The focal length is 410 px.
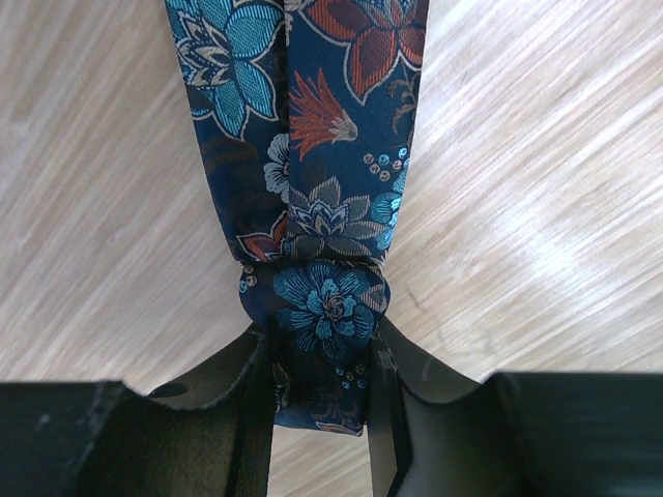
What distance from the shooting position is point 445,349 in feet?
0.57

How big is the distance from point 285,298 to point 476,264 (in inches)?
2.92

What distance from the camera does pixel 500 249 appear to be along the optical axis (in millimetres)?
142

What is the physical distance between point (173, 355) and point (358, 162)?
0.11 meters

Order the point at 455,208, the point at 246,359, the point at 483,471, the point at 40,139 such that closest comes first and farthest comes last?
the point at 483,471 → the point at 246,359 → the point at 40,139 → the point at 455,208

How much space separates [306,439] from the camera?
0.21 m

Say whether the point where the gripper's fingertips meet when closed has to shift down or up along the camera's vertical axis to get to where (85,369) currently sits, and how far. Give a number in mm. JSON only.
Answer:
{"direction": "down", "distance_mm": 30}

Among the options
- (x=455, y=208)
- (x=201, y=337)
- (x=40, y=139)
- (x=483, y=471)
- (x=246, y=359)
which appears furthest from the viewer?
(x=201, y=337)

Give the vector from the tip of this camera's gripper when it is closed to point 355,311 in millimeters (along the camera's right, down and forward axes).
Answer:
(10, -2, -39)

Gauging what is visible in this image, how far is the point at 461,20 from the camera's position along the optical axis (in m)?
0.10

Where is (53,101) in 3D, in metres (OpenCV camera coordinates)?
(-0.071, -0.038, 0.102)

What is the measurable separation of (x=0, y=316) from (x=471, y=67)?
174 mm

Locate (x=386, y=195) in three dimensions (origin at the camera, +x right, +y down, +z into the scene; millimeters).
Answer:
(14, -14, 104)

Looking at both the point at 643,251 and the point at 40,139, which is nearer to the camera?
the point at 40,139

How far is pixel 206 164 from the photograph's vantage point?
103mm

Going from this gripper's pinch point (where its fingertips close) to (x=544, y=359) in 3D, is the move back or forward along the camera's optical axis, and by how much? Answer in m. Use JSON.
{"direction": "forward", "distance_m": 0.033}

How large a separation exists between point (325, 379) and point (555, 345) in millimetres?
116

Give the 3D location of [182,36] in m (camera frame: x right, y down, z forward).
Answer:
(-0.032, -0.046, 0.087)

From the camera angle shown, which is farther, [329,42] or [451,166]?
[451,166]

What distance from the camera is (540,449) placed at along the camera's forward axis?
0.100 feet

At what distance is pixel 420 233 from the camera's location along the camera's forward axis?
0.14 meters

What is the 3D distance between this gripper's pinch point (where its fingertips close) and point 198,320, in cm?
4.7

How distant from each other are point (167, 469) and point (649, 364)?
22.9cm

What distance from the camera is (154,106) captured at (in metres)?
0.10

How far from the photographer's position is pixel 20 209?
11.9 cm

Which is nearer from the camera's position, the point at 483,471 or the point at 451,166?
the point at 483,471

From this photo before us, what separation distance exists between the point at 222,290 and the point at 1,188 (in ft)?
0.23
